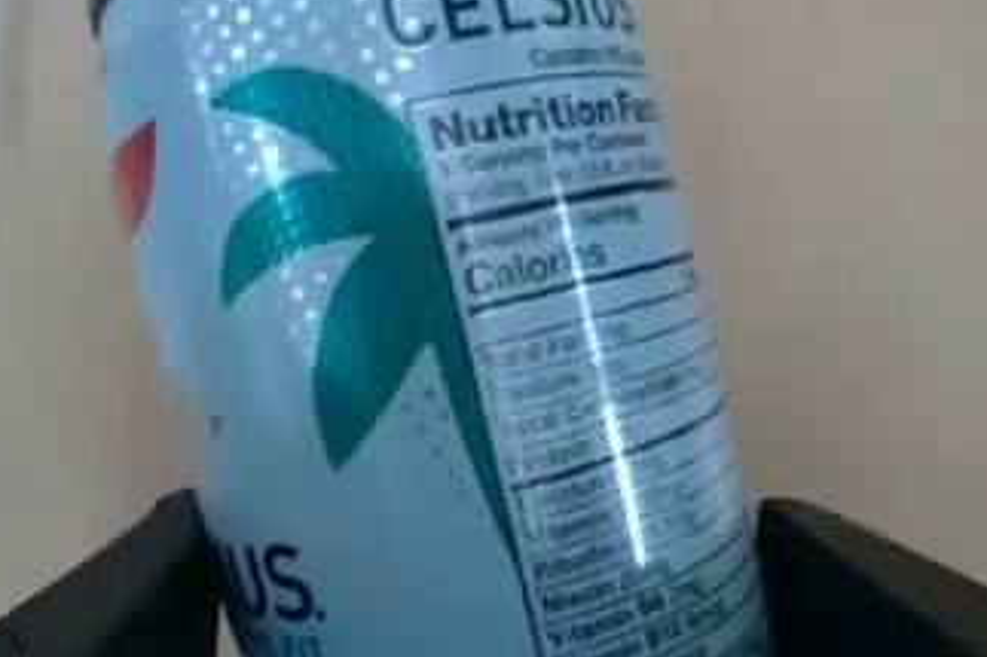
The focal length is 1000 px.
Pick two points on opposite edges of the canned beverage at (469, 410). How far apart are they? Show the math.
Actual span ~ 4.7 cm
Endpoints: (203, 472), (715, 353)
Span in the image = sqrt((715 - 203)**2 + (472 - 353)**2) = 526 px
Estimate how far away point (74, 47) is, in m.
0.134
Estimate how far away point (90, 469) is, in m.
0.139
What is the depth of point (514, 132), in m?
0.079
